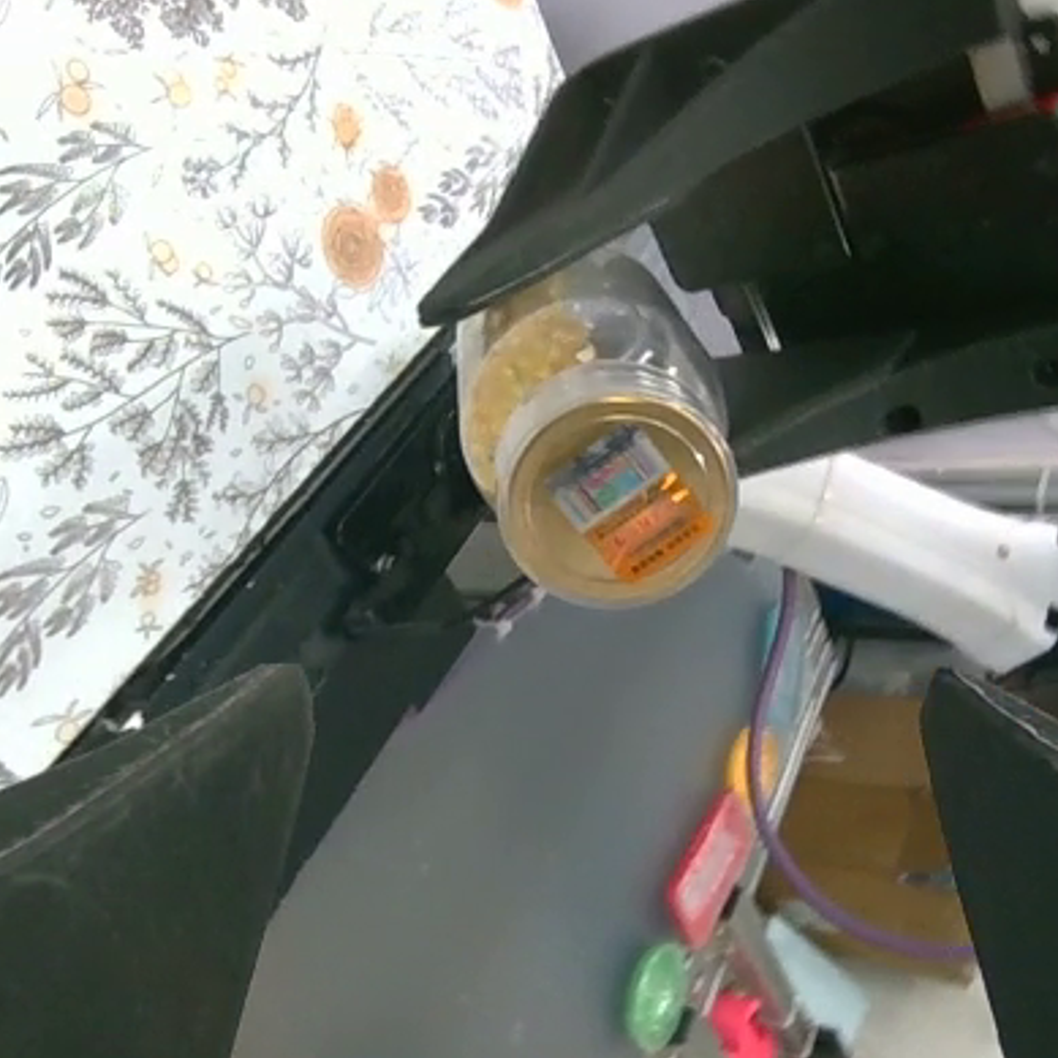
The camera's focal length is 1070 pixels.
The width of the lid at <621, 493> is 38 mm.
